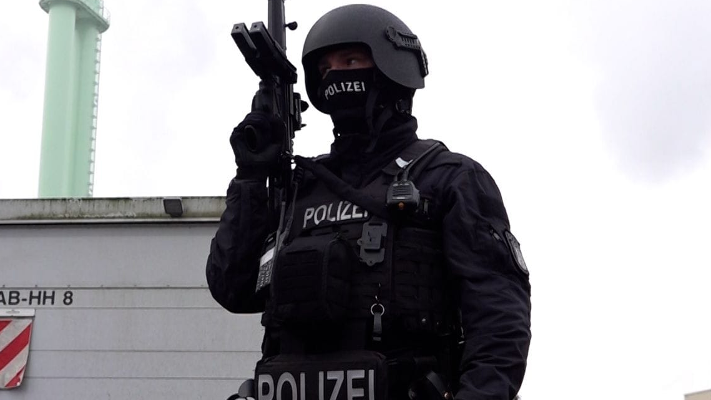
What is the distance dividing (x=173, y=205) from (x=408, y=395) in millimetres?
3853

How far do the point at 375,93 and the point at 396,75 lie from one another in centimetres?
9

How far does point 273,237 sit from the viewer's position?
4254 millimetres

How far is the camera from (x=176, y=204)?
746cm

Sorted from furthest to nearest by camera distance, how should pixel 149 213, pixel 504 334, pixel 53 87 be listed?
1. pixel 53 87
2. pixel 149 213
3. pixel 504 334

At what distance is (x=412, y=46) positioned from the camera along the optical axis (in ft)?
14.3

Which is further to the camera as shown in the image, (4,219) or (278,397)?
(4,219)

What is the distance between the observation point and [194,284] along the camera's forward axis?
291 inches

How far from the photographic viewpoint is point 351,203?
13.4ft

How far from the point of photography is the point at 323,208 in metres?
4.15

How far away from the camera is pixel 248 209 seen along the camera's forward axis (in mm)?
4263

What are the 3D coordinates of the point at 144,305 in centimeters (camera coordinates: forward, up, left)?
(744, -57, 114)

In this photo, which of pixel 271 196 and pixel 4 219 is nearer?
pixel 271 196

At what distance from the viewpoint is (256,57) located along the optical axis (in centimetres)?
432

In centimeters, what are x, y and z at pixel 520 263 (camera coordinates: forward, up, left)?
(399, -18, -47)

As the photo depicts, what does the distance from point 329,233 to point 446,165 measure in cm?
41

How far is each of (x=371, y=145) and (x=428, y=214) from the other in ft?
1.28

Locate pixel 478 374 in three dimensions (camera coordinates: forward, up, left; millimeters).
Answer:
(3718, -465, -326)

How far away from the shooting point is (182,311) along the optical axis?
7388 millimetres

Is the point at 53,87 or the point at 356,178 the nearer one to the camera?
the point at 356,178

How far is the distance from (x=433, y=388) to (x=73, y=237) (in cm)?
423

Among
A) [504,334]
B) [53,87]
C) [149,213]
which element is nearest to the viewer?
[504,334]

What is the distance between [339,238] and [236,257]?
464 millimetres
